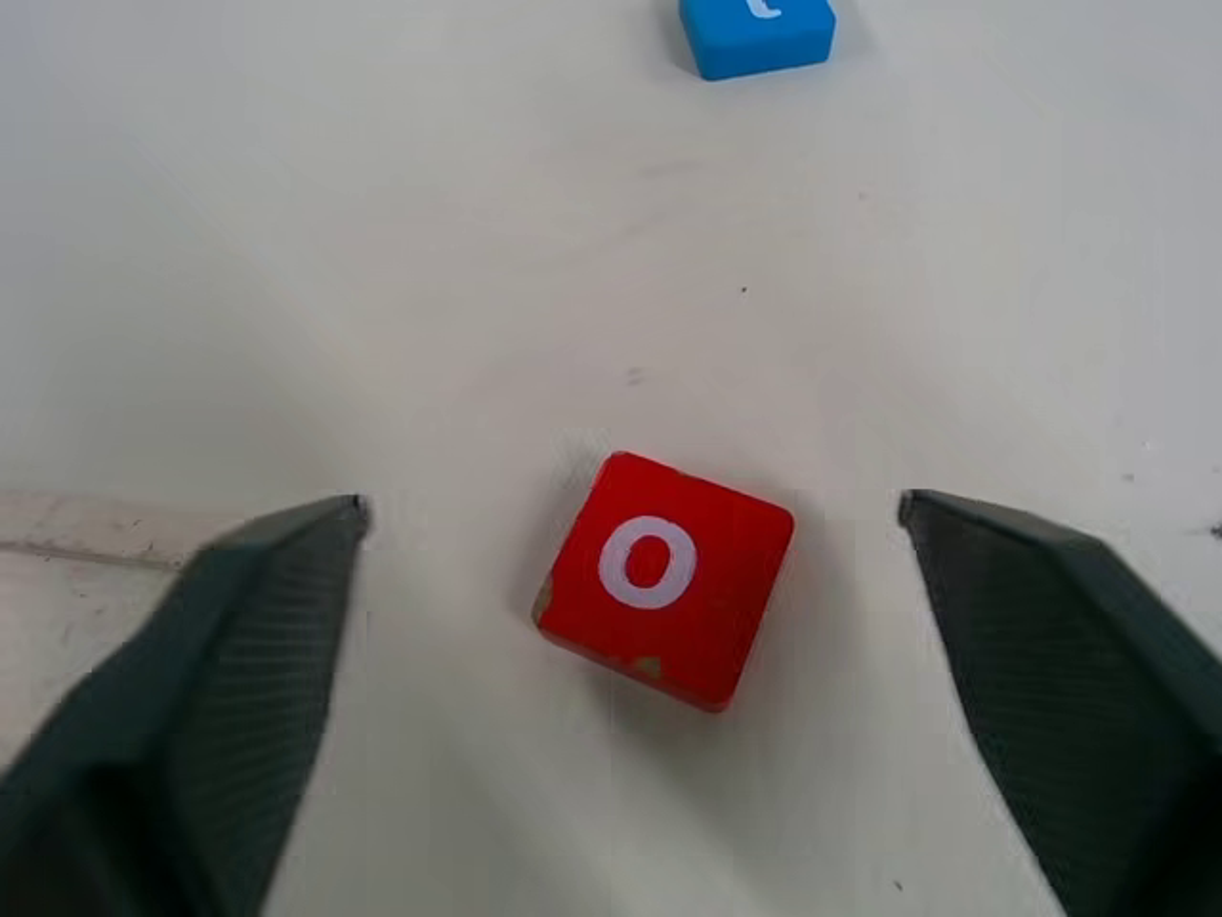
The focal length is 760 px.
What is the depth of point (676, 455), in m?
0.132
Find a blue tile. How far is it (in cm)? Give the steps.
Pixel: (739, 37)
Endpoints: (688, 40), (831, 40)
Span in the image = 831 - 688 = 143 px
Physical span ~ 3.1 cm
Depth = focal length * physical span / span in the image = 760 * 3.1 / 143 = 16.5 cm
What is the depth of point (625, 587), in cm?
11.0
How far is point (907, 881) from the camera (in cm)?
9.9
